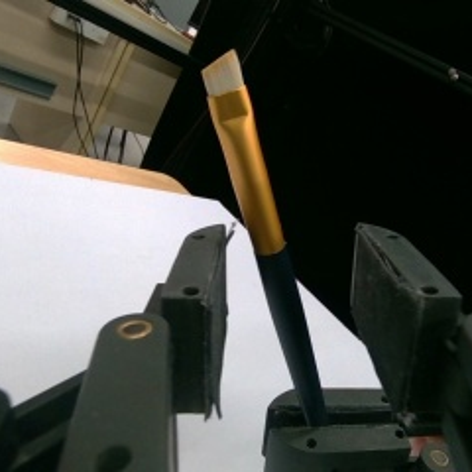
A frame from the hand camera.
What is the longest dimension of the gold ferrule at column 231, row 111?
3.5 centimeters
